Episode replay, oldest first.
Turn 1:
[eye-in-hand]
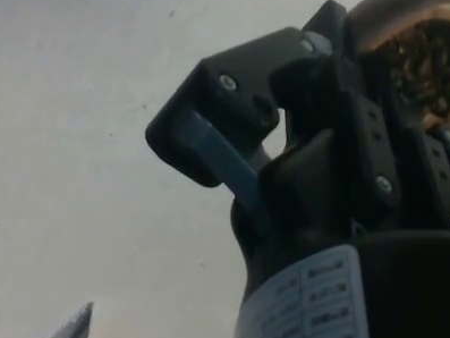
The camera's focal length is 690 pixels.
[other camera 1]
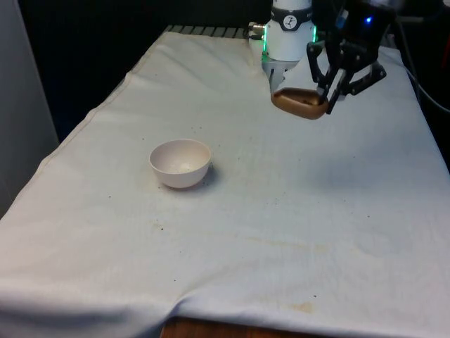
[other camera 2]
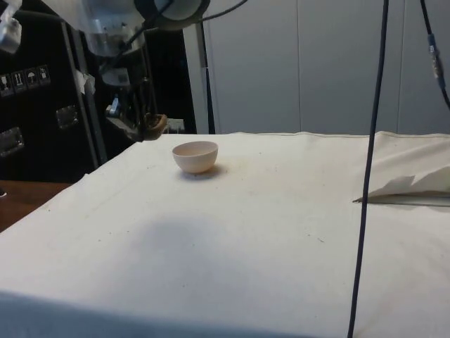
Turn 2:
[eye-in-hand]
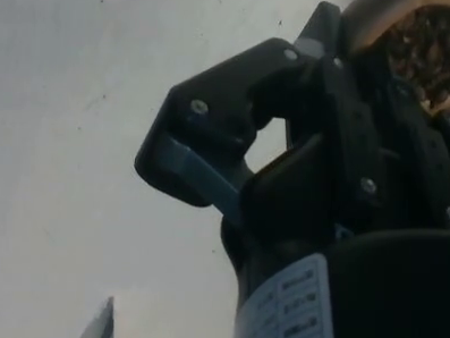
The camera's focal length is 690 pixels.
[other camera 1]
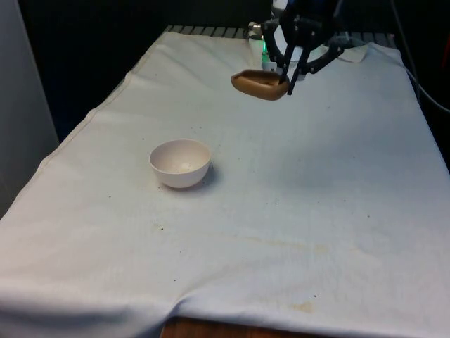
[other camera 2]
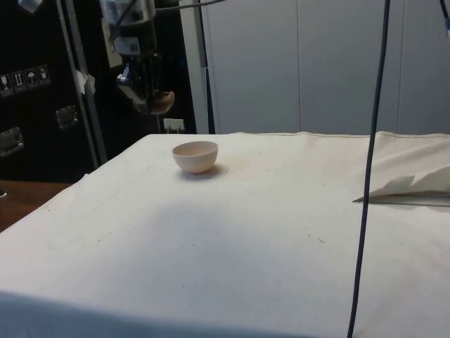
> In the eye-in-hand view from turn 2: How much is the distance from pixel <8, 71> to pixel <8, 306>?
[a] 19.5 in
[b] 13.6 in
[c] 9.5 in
[c]
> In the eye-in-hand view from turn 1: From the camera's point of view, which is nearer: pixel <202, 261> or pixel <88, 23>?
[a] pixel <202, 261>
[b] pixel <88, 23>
[b]
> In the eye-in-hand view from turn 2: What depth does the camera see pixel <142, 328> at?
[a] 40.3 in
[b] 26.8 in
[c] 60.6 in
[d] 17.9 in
[b]
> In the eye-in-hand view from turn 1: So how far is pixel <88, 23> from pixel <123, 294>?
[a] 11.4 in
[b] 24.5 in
[a]
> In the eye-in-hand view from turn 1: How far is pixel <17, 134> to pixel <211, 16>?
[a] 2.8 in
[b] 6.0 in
[b]
